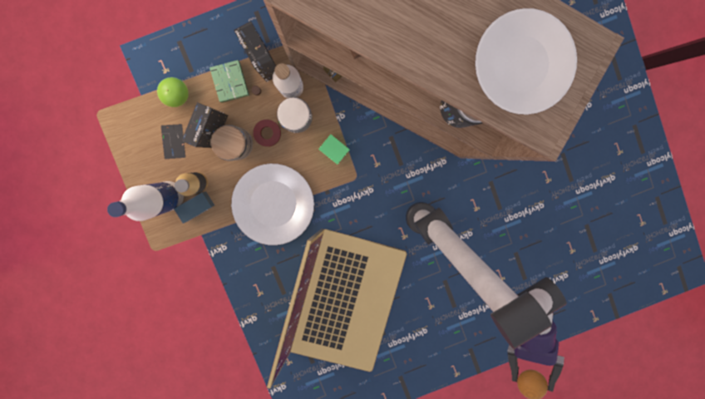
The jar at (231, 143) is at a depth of 1089 mm.
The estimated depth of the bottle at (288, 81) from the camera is 1006 mm.
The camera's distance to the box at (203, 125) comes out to 1022 mm.
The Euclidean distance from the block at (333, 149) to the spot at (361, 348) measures 536 mm.
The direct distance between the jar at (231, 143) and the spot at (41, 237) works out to 1561 mm.
